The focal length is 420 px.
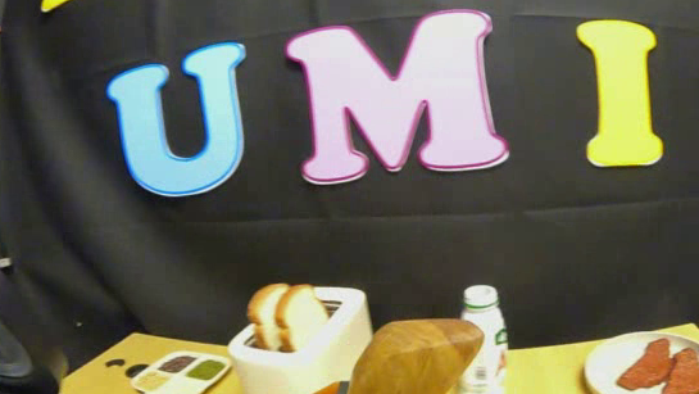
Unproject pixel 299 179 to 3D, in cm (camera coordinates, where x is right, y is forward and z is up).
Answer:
(-9.1, 74.0, 3.7)

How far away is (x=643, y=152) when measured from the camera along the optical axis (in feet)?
2.06

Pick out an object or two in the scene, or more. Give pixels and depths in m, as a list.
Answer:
- toaster [307,352]: 0.438 m
- small sauce dish [181,375]: 0.614 m
- spoon [403,384]: 0.085 m

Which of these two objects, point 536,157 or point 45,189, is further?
point 45,189

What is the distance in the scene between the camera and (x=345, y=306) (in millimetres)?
551

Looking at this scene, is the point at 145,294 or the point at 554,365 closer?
the point at 554,365

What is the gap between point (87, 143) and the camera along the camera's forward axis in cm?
78.9

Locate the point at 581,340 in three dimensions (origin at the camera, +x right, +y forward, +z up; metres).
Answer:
(0.469, 0.695, -0.334)

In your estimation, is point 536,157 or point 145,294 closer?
point 536,157

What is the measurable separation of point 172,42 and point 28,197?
0.54 metres

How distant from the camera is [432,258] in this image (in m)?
0.72

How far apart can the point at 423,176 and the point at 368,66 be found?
0.791ft

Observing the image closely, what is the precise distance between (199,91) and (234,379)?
0.60 m

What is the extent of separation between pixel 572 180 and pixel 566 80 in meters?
0.21

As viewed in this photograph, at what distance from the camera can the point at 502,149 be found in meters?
0.68

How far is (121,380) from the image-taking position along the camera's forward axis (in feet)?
2.02

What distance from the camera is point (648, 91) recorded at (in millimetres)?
609

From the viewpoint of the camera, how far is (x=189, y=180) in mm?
767
